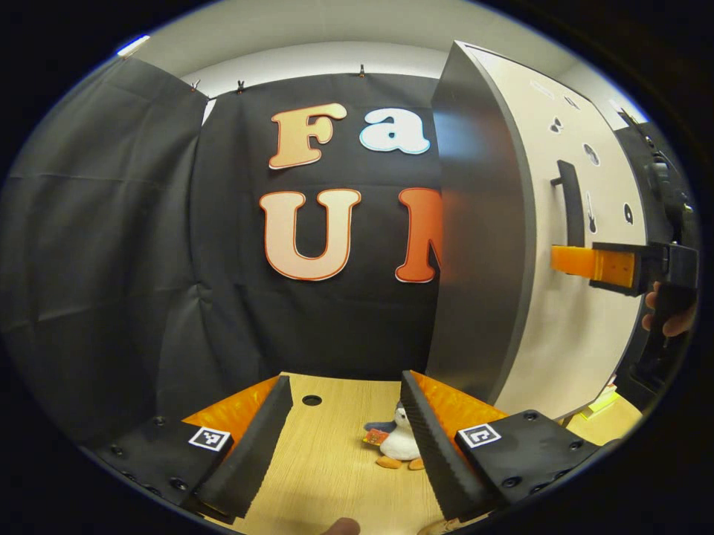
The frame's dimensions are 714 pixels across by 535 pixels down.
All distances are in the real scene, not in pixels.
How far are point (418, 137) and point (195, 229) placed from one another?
2.775 feet

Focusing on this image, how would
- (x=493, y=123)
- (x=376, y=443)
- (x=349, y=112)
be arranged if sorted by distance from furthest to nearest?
(x=349, y=112) > (x=376, y=443) > (x=493, y=123)

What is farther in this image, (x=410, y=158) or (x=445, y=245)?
(x=410, y=158)

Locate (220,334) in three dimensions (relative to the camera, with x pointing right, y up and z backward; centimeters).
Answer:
(-48.8, -27.3, -73.4)

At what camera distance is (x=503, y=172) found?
9.72 inches

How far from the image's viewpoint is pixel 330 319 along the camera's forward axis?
74.1 centimetres

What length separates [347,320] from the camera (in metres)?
0.737

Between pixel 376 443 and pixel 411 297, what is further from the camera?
pixel 411 297

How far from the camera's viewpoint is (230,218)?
74.3 centimetres

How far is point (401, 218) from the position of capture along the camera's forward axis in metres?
0.696

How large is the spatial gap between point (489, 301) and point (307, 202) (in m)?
0.616

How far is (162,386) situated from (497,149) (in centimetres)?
106.3

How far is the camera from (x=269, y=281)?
2.528ft

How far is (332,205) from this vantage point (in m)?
0.716

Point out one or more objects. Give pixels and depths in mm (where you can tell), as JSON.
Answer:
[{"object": "table", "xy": [329, 461]}, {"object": "toy penguin", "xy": [397, 442], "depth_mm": 332}]

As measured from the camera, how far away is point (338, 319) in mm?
739

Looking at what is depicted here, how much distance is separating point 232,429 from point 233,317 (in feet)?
2.692

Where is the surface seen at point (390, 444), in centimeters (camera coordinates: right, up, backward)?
(6.8, -38.6, -33.8)
